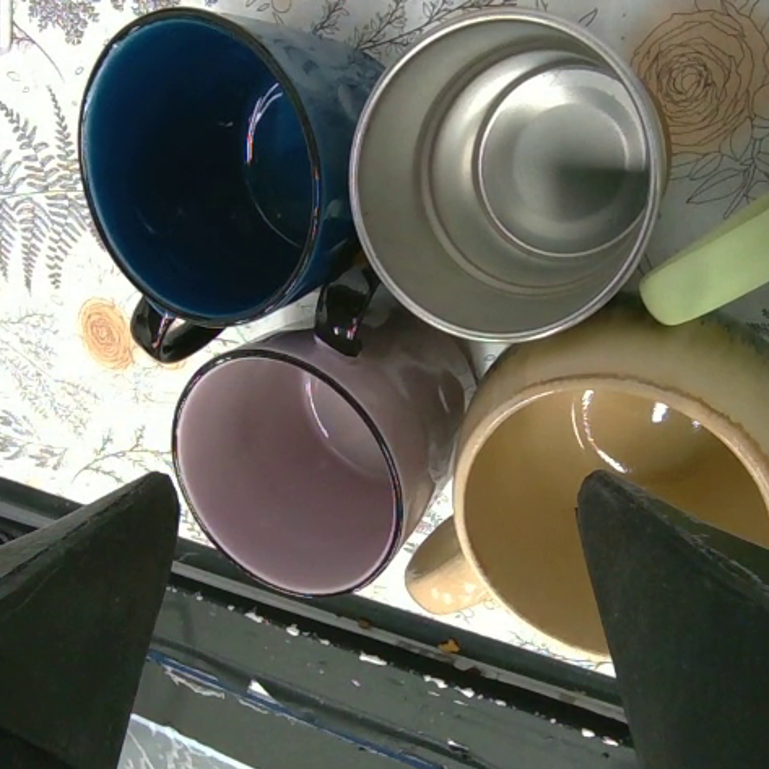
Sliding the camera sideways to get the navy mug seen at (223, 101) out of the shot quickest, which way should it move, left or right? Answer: right
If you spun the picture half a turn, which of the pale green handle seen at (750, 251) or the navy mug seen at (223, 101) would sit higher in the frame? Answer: the pale green handle
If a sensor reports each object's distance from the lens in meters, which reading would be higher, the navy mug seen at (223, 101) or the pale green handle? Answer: the navy mug
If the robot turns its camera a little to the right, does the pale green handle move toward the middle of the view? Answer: yes
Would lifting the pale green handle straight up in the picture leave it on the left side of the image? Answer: no
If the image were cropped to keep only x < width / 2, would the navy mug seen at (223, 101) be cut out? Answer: no
